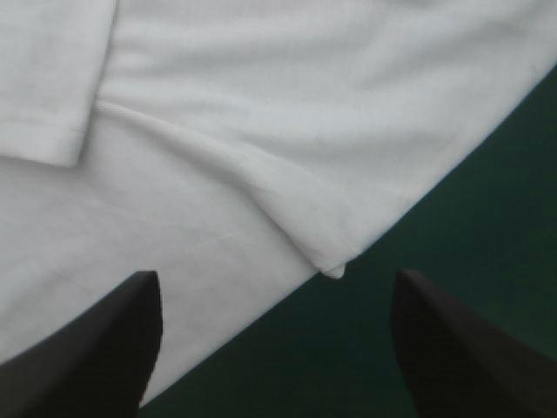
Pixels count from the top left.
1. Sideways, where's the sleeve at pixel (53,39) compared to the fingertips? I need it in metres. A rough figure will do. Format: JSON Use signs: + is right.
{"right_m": -0.09}
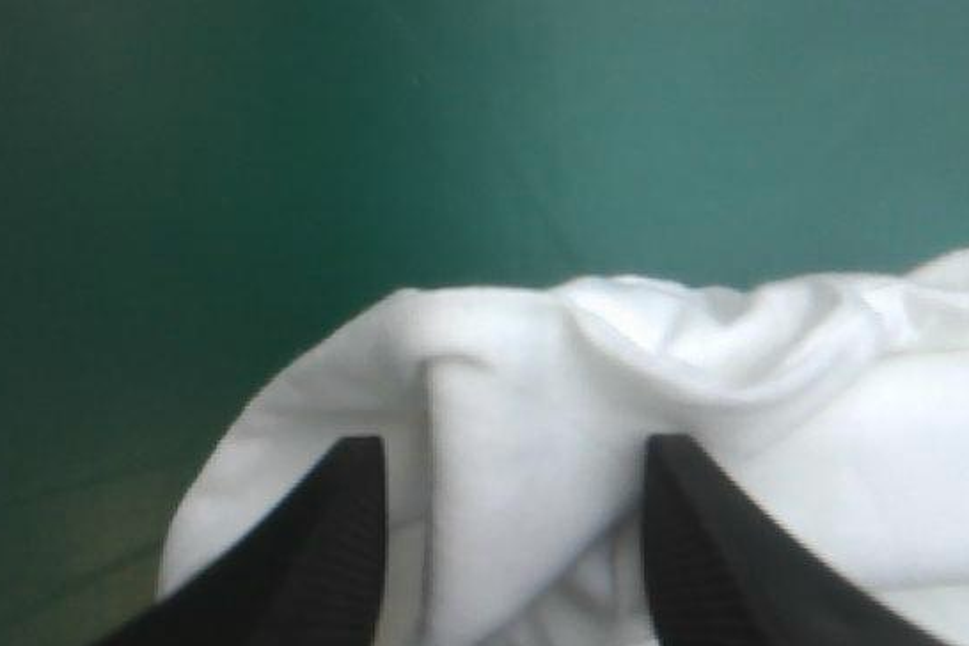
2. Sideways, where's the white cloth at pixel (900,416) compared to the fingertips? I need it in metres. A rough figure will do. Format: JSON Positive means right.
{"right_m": 0.06}
